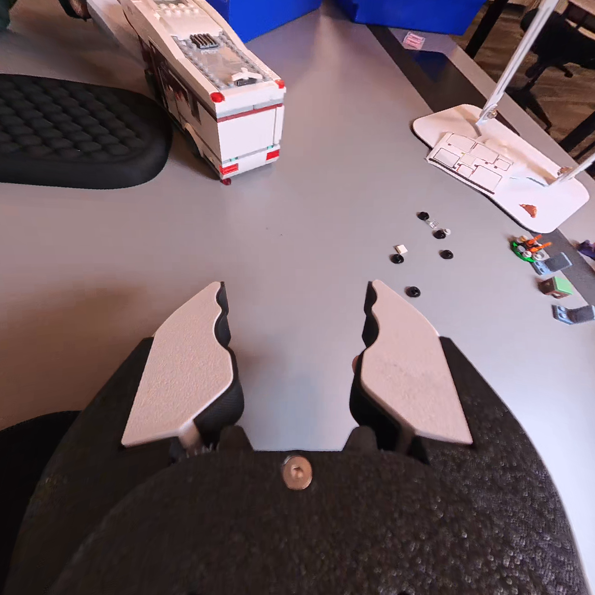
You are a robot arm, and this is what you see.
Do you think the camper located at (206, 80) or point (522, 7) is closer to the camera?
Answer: the camper located at (206, 80)
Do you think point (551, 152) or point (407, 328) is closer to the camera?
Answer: point (407, 328)
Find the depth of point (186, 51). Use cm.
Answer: roughly 19.7 cm
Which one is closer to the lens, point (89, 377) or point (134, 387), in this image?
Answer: point (134, 387)
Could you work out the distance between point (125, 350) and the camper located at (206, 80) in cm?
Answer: roughly 20.5 cm
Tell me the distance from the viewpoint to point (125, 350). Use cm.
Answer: roughly 16.8 cm
